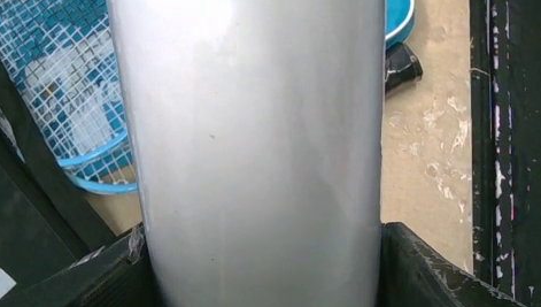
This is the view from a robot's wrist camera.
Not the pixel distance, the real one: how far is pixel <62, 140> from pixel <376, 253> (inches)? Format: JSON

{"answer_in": 12.0}

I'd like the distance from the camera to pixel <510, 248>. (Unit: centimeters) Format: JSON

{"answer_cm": 30.0}

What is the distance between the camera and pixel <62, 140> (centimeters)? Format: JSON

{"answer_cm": 36.5}

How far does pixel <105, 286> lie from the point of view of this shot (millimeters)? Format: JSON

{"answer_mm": 99}

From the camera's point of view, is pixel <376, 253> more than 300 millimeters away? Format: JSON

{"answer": false}

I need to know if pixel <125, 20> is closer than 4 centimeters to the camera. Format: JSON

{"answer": false}

